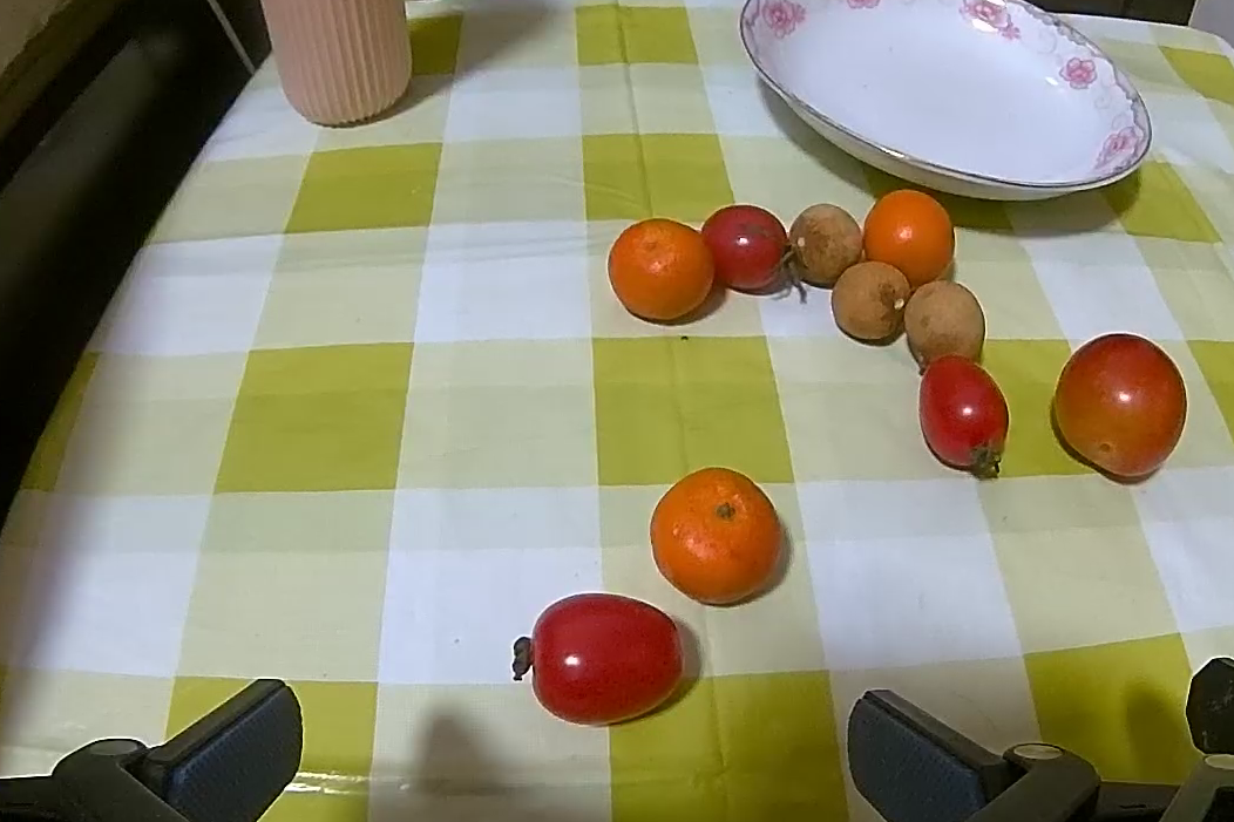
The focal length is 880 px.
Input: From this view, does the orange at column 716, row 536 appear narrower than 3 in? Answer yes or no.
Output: yes
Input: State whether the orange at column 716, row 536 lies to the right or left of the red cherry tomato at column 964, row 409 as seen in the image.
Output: left
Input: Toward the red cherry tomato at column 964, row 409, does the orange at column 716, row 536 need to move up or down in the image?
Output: up
